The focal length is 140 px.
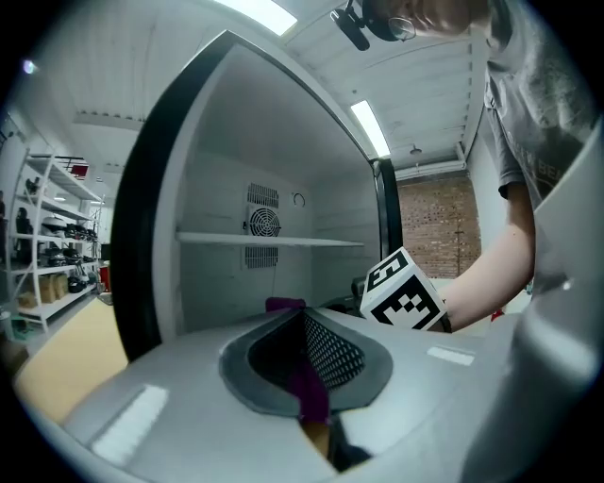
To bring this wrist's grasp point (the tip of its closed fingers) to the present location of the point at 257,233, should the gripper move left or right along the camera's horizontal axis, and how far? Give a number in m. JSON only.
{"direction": "left", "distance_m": 0.106}

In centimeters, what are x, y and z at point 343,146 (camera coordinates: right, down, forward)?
(8.1, -18.4, 24.5)

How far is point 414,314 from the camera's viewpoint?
10.2cm

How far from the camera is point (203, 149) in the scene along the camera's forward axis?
213 millimetres

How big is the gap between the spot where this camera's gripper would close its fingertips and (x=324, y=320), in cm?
2.6

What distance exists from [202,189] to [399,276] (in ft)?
1.058

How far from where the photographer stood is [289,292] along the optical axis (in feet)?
1.224

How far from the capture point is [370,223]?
332mm

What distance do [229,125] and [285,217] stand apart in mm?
244

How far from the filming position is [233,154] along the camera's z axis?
9.96 inches

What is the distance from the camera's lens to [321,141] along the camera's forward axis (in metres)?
0.232

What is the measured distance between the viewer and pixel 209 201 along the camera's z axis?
239 millimetres

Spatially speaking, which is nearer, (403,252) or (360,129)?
(403,252)

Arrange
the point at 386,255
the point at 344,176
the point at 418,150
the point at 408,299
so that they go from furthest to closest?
the point at 418,150 → the point at 344,176 → the point at 386,255 → the point at 408,299

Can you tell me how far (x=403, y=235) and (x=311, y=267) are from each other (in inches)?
121.66

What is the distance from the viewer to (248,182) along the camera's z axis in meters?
0.300

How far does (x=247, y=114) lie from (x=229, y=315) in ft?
1.177

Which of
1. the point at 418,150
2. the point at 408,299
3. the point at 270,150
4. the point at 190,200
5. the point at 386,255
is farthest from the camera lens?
the point at 418,150

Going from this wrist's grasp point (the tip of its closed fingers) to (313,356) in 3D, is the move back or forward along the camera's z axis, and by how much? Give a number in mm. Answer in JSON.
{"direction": "back", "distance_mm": 24}

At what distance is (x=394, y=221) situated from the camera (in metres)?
0.309

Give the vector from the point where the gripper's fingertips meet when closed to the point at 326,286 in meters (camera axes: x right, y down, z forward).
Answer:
(0.063, 0.083, 0.294)

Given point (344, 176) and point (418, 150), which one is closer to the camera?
point (344, 176)

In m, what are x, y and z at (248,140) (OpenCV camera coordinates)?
(-0.098, -0.185, 0.222)

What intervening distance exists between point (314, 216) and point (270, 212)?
0.157 meters

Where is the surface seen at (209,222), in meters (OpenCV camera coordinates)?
(-0.174, -0.034, 0.239)

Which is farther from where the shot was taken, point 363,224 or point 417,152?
point 417,152

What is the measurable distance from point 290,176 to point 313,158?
9.8cm
